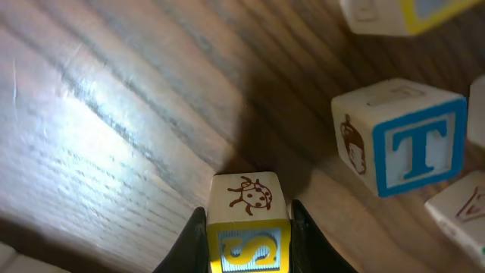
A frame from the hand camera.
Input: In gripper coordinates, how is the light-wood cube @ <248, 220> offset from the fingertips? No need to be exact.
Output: Right: 0 cm, up: 1 cm and back: 1 cm
